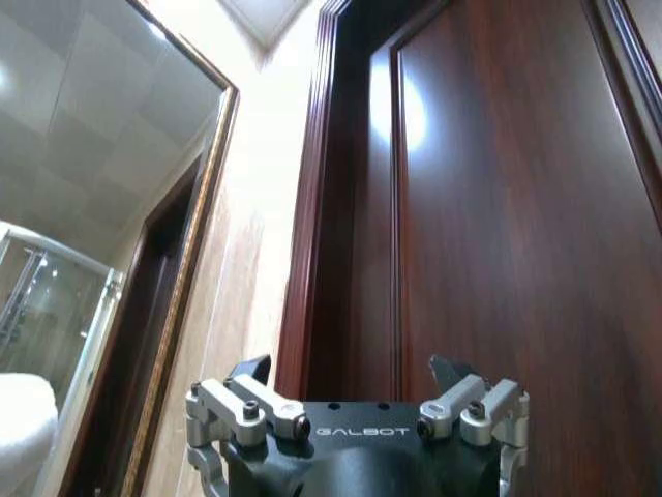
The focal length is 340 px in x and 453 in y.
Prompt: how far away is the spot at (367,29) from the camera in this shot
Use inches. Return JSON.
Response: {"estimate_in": 28.3}

